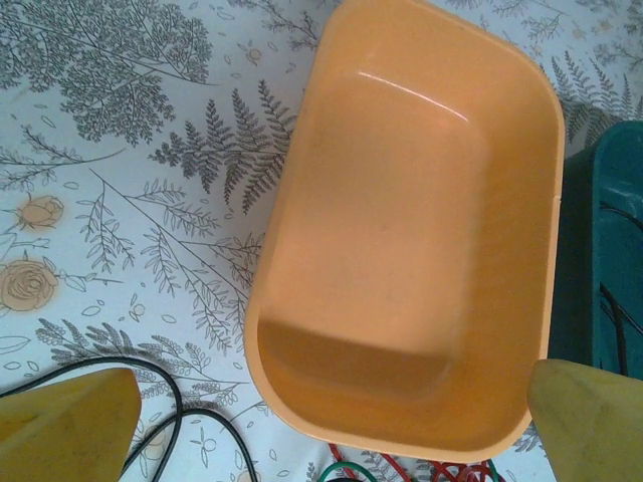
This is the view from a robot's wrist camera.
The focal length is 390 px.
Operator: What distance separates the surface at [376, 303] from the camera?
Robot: It's 254 mm away.
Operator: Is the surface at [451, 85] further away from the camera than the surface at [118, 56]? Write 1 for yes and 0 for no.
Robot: 1
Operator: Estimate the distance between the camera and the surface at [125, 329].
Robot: Somewhere near 211 mm.
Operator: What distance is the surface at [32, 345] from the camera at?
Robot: That's 197 mm.
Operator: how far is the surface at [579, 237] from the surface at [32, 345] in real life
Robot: They're about 318 mm apart.
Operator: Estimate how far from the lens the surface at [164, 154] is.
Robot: The camera is 233 mm from the surface at [164, 154].
